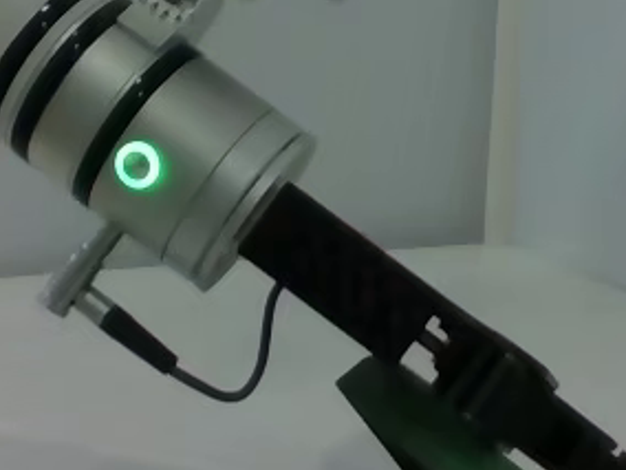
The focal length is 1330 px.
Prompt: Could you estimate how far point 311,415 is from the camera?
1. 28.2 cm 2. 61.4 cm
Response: 2. 61.4 cm

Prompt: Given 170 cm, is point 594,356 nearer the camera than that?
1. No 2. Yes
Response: 2. Yes

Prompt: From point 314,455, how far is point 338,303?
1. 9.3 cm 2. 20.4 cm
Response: 2. 20.4 cm

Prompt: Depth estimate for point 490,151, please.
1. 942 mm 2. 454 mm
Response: 1. 942 mm

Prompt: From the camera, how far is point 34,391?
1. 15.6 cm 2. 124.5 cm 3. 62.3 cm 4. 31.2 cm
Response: 3. 62.3 cm

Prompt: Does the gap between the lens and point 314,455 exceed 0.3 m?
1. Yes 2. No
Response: 1. Yes

